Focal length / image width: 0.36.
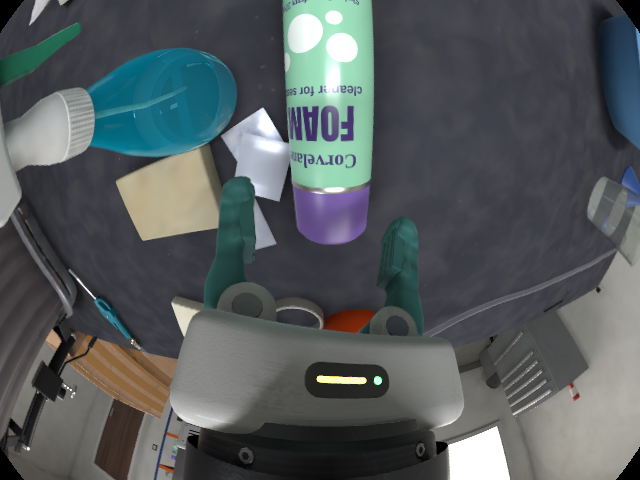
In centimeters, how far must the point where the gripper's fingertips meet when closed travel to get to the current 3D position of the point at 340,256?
15.8

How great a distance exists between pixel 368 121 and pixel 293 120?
0.170ft

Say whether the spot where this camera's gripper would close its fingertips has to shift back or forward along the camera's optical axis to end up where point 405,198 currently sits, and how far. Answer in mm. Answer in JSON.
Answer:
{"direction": "forward", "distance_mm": 109}

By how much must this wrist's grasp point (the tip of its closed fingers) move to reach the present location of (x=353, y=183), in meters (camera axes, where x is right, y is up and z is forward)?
(0.022, 0.025, 0.037)

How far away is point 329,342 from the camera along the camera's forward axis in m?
0.048

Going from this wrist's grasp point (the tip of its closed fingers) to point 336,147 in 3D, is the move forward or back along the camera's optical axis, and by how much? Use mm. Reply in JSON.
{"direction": "forward", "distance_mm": 20}

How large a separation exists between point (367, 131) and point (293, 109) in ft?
0.175

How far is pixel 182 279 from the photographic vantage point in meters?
0.301

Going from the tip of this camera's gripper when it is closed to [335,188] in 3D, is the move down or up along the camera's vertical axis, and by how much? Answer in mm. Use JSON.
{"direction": "up", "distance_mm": 21}

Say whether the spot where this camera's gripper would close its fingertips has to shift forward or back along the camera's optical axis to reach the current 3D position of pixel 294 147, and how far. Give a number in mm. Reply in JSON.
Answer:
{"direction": "forward", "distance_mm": 33}

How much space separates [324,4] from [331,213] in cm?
14.9

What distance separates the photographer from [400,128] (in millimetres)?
191

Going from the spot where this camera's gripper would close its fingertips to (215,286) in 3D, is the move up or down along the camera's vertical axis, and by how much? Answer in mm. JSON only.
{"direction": "down", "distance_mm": 30}

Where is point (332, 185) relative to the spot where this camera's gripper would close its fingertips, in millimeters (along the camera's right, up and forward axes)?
(7, 23, 35)

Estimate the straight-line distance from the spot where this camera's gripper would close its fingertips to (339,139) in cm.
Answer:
5.4

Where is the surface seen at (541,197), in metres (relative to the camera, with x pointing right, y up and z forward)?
(0.321, 0.062, 0.219)

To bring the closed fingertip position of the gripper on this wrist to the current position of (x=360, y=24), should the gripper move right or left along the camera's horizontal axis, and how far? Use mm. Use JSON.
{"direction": "right", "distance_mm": 24}

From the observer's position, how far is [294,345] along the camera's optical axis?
45mm

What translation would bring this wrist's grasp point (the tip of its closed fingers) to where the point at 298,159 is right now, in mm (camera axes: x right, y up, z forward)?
(-17, 42, 35)

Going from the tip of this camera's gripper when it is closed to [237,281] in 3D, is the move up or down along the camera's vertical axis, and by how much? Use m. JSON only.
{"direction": "down", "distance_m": 0.029}
